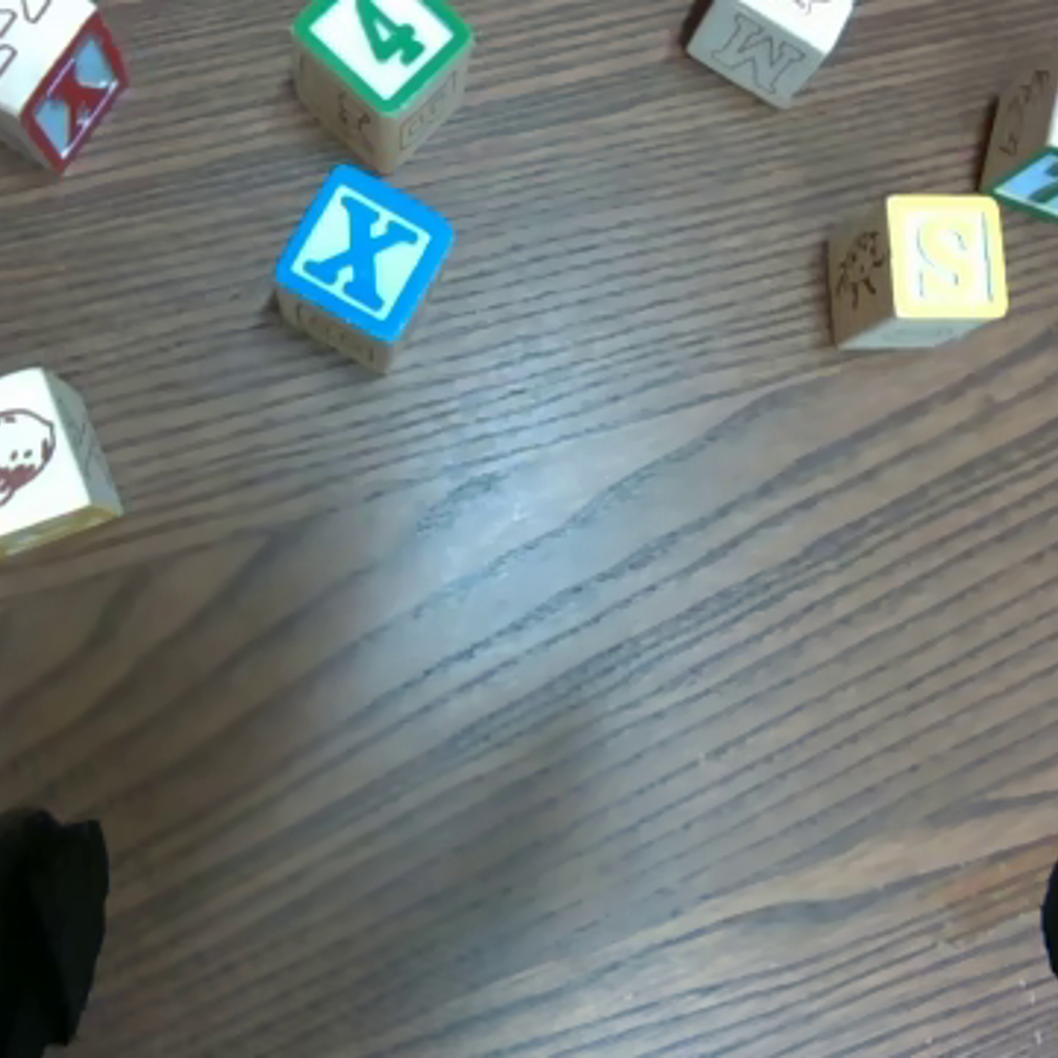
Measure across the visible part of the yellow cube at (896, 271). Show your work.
Physical size ≈ 4.1 cm
Edges: (830, 271), (1003, 271)
Size in pixels = 1003 - 830 = 173 px
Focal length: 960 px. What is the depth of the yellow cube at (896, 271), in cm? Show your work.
Depth = focal length · physical size / size in pixels = 960 · 4.1 / 173 = 22.8 cm
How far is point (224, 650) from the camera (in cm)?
22.3
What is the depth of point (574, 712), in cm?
23.7
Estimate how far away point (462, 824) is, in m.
0.230
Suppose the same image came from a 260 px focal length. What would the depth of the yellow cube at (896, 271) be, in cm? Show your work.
Depth = focal length · physical size / size in pixels = 260 · 4.1 / 173 = 6.2 cm
